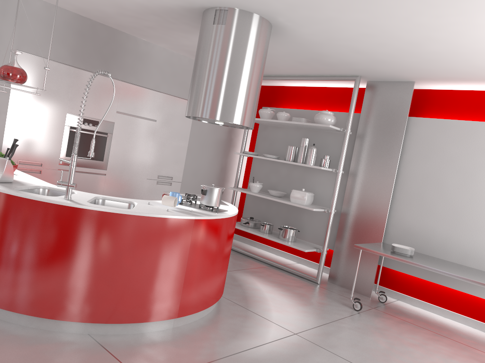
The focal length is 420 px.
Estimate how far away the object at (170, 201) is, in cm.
326.9
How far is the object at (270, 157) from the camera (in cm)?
572.3
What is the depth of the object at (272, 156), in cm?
572.2
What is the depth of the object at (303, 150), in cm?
540.9
